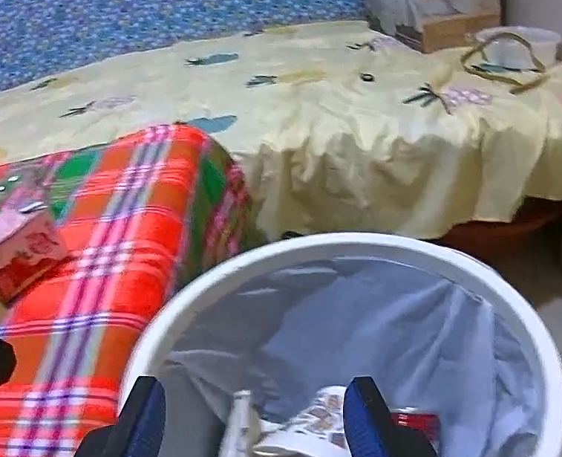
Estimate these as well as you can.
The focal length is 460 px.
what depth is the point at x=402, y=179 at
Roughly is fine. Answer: 69 centimeters
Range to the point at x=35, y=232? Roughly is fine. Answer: 31 centimeters
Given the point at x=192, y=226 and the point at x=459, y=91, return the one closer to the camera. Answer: the point at x=192, y=226
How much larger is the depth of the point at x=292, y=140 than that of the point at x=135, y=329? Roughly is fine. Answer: 40 centimeters
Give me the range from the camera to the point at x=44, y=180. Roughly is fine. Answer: 49 centimeters
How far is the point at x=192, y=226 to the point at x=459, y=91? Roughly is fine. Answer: 62 centimeters
